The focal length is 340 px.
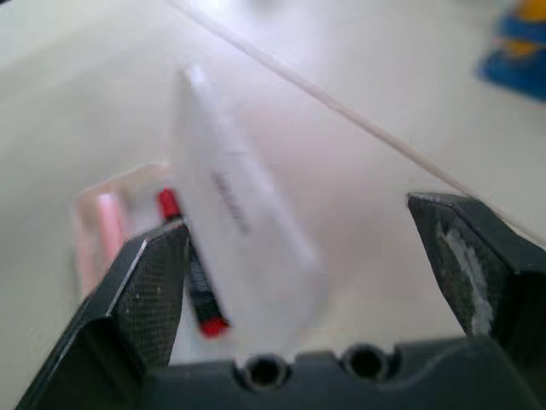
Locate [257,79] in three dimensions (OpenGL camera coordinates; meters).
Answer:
(-0.012, 0.124, -0.335)

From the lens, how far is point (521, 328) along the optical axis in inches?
2.37

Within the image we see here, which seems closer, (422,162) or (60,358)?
(60,358)

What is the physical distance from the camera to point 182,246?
0.10 meters

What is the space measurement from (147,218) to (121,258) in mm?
184

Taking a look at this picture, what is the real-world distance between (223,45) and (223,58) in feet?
0.08

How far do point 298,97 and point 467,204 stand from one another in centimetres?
25.9

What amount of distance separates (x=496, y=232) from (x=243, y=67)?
328mm

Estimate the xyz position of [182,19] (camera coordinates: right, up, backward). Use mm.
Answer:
(-109, 232, -418)

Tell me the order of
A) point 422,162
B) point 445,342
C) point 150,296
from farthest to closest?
point 422,162 → point 150,296 → point 445,342

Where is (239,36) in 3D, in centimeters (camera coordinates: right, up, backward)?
(-3.4, 19.2, -38.3)

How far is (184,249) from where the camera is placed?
0.10 m

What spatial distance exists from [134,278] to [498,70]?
1.133 ft

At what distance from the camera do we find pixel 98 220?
25.1 cm

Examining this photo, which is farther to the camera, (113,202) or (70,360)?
(113,202)

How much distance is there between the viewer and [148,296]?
0.07m

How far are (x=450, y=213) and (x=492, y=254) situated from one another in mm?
16

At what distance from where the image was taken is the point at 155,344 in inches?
2.83

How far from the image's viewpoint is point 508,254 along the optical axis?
6.1 cm

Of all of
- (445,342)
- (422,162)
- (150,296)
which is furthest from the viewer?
(422,162)

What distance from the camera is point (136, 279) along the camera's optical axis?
0.07 meters

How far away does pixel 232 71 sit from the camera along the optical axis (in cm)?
34.8

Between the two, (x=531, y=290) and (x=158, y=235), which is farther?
(x=158, y=235)
